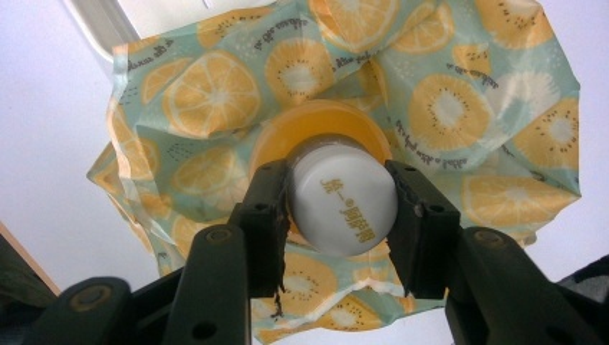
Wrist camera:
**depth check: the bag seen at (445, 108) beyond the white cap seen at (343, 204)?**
Yep.

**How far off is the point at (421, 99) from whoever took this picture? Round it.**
Approximately 19 centimetres.

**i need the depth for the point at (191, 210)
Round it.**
Approximately 23 centimetres.

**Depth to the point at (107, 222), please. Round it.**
Approximately 24 centimetres.

